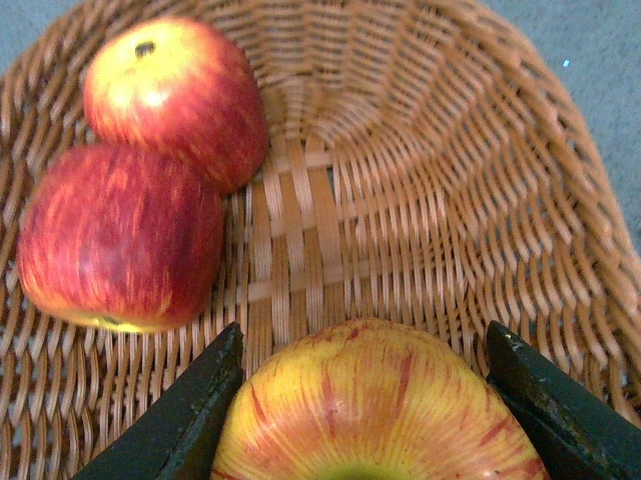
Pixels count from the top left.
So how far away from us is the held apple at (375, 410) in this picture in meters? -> 0.065
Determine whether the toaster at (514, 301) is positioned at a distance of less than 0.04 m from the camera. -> no toaster in this image
